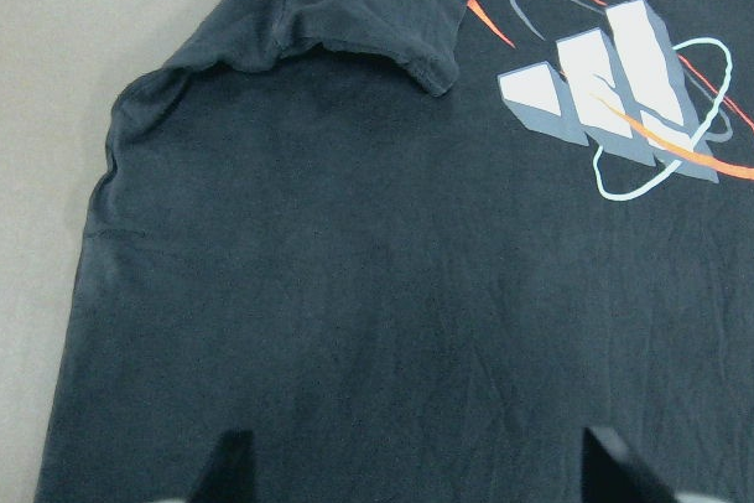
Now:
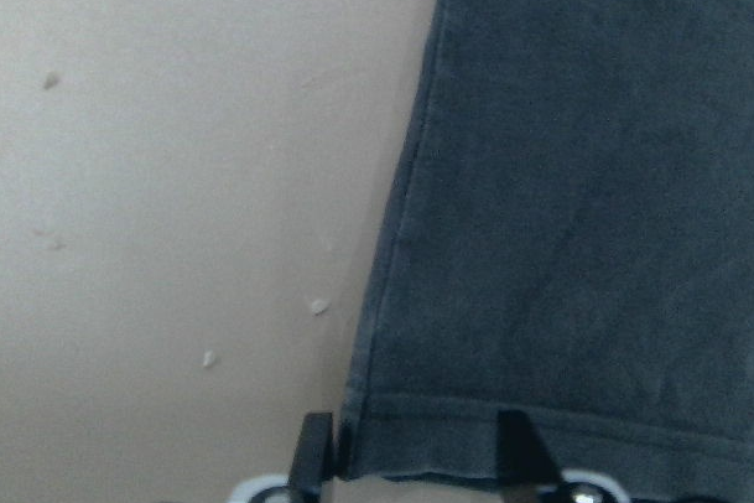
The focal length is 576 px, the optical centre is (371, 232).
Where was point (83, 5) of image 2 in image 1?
out of view
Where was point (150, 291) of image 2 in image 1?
out of view
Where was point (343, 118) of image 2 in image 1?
out of view
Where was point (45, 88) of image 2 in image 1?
out of view
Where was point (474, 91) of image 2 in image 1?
out of view
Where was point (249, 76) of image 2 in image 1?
out of view
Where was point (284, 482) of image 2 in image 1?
on the gripper
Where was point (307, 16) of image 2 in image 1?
out of view
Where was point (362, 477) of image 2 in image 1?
out of view
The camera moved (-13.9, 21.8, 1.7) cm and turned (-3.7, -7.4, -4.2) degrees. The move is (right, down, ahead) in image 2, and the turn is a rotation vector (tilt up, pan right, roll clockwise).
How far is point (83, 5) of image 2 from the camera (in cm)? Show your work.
Same point in image 1: out of view, so can't triangulate
Depth ≈ 15.1 cm
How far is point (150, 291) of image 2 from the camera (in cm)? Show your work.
Same point in image 1: out of view, so can't triangulate
Depth ≈ 15.2 cm
